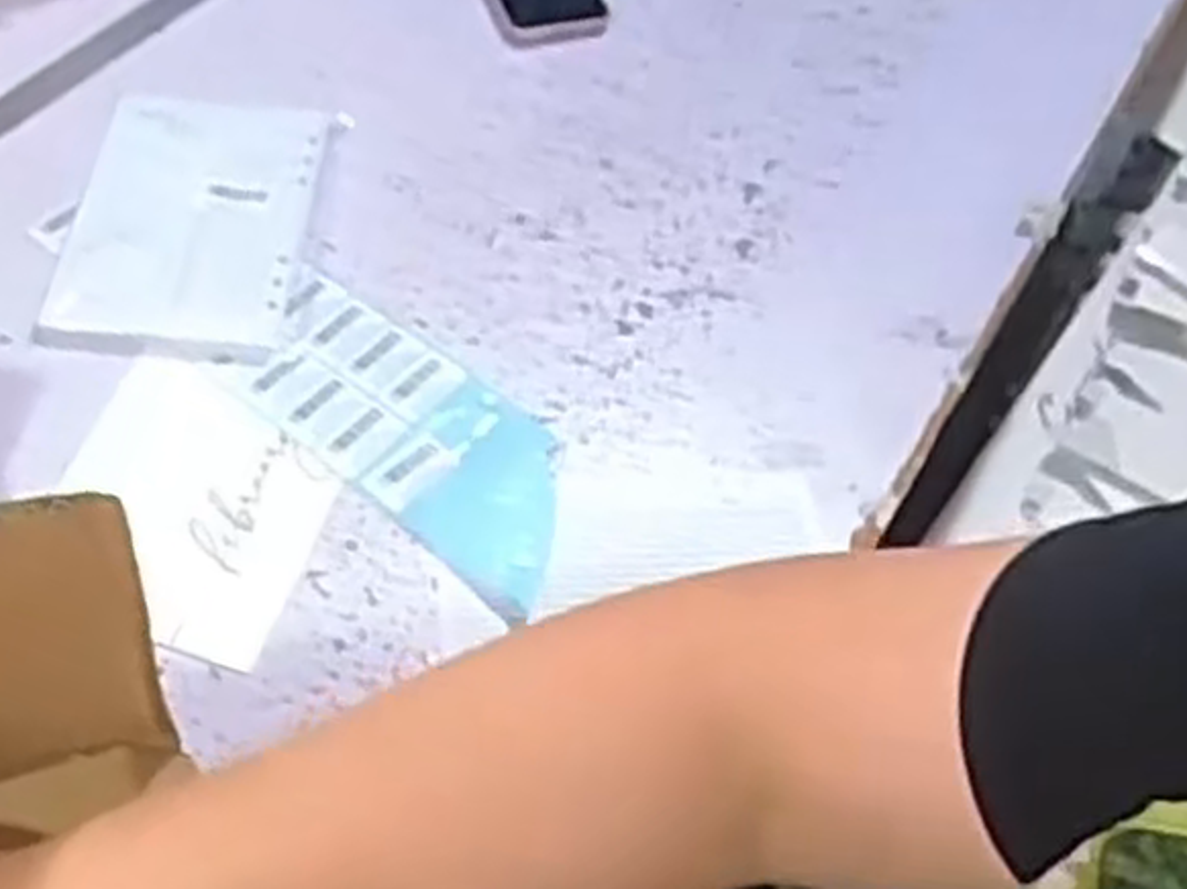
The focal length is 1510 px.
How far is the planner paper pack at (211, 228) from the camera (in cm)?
96.6
